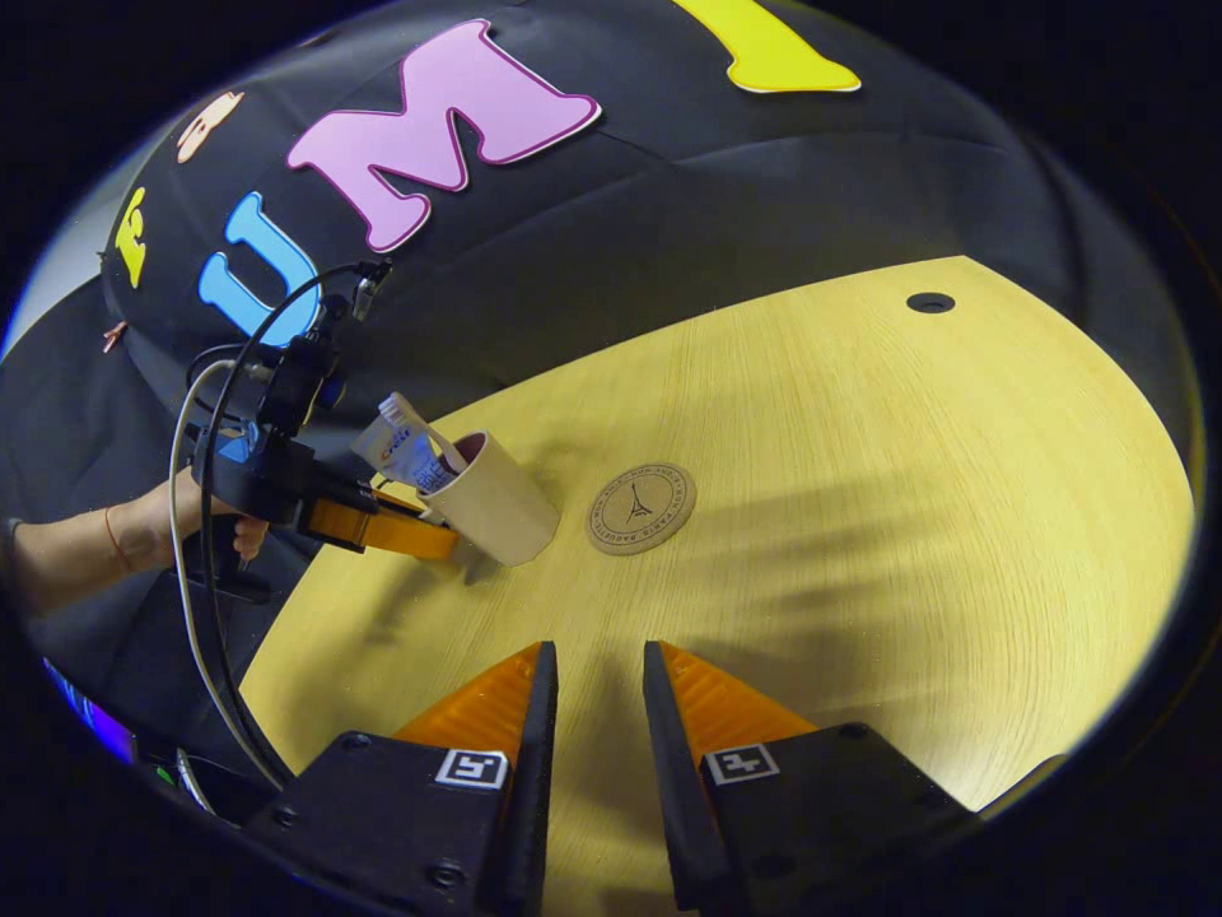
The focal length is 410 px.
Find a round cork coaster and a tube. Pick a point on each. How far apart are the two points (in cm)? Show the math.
Round cork coaster: pixel (640, 507), depth ≈ 29.9 cm
Tube: pixel (399, 446), depth ≈ 27.6 cm
Gap in the image plane ≈ 18.4 cm
Depth gap = 29.9 - 27.6 = 2.3 cm
Distance = √(gap in the image plane² + depth gap²) = √(18.4² + 2.3²) = 18.5 cm
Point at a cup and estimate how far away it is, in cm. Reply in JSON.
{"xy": [507, 516], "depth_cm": 30.3}
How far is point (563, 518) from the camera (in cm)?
34.1
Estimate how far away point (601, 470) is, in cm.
36.3
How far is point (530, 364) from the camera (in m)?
0.603
